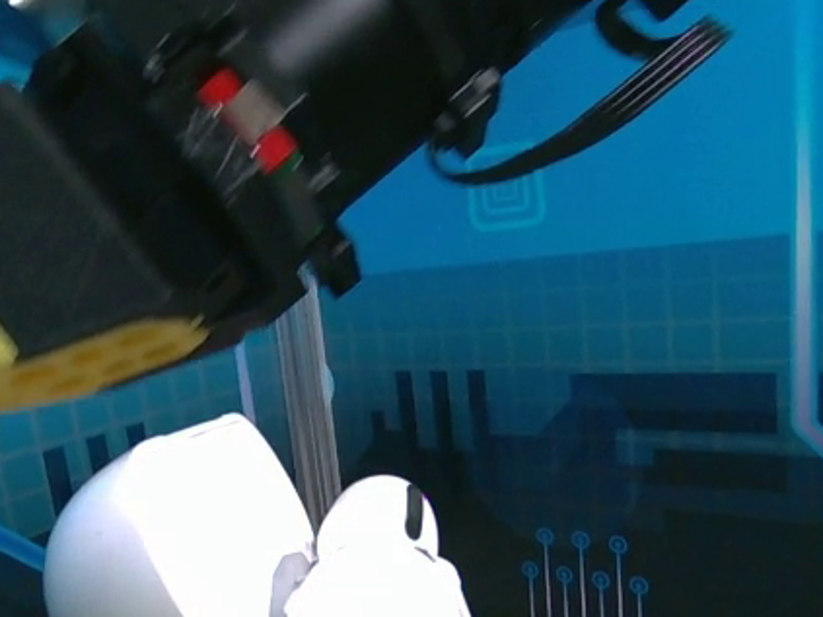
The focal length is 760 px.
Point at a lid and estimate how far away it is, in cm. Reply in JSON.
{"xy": [170, 547], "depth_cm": 5.9}
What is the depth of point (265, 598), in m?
0.066
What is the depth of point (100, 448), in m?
0.677
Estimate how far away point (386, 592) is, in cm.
6.4
